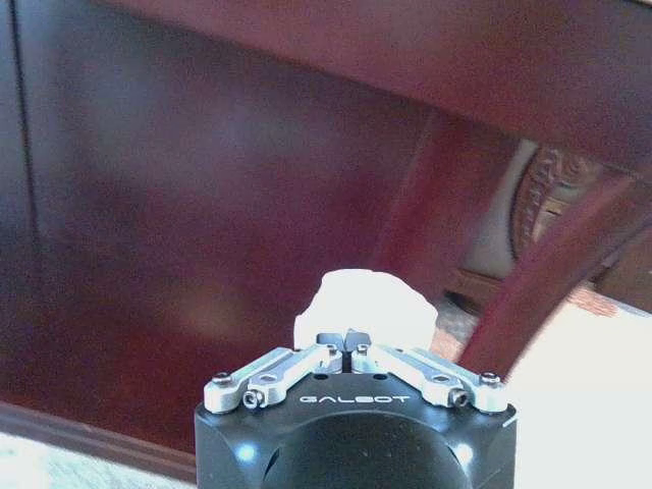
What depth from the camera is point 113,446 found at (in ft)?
1.846

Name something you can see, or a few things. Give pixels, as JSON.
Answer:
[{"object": "white paper scrap", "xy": [359, 307]}]
